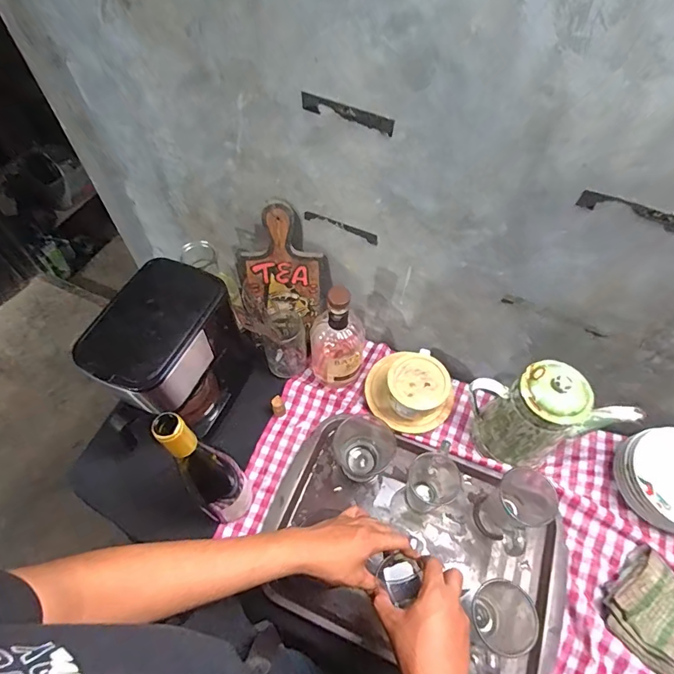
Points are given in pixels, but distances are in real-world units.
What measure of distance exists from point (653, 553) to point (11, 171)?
2.678m

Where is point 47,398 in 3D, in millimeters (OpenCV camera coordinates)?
(-1038, 220, 1548)

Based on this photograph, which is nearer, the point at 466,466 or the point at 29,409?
the point at 466,466

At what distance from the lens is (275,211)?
2.234ft

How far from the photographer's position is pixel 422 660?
40.7cm

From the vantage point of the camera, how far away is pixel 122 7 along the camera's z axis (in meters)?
0.553

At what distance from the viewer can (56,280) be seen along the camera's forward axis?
5.892ft

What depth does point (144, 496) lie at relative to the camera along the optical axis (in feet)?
2.288

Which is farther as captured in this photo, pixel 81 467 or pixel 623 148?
pixel 81 467

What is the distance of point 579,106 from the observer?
413mm

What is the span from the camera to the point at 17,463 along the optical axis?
143.5 cm

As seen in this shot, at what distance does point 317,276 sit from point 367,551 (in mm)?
446

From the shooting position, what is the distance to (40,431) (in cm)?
149.9

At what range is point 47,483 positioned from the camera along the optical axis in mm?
1406

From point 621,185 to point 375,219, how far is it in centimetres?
30.5

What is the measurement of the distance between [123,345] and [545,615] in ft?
2.258

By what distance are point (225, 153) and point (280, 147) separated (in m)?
0.107

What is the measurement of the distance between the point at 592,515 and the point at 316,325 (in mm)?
526

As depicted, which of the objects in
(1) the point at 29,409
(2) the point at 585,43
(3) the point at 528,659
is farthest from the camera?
(1) the point at 29,409

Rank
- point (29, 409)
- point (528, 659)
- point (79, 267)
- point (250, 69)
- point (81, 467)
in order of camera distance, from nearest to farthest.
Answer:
1. point (250, 69)
2. point (528, 659)
3. point (81, 467)
4. point (29, 409)
5. point (79, 267)

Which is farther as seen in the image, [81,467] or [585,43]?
[81,467]

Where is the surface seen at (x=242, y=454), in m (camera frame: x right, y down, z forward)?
(-0.169, 0.211, 0.774)

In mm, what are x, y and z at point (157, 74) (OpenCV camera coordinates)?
(-254, -371, 611)
